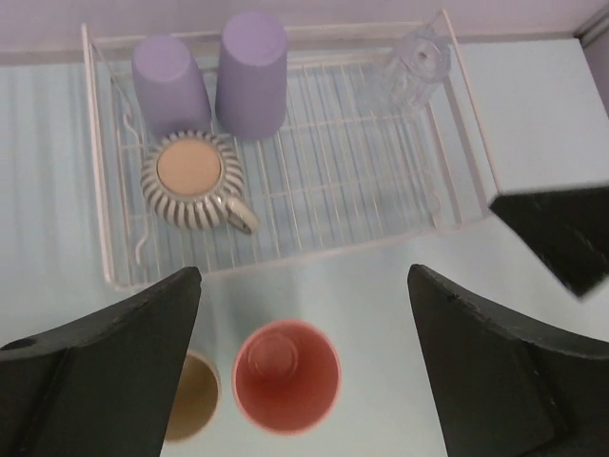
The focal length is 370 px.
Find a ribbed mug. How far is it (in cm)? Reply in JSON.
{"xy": [190, 176], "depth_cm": 35.1}
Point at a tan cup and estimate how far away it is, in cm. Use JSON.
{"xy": [195, 409], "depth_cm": 37.9}
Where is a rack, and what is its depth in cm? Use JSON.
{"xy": [381, 181], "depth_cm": 52.2}
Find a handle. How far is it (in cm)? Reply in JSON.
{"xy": [238, 214], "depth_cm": 37.1}
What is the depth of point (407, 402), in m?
0.461
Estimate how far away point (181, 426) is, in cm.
34.6
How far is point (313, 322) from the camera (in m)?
0.462
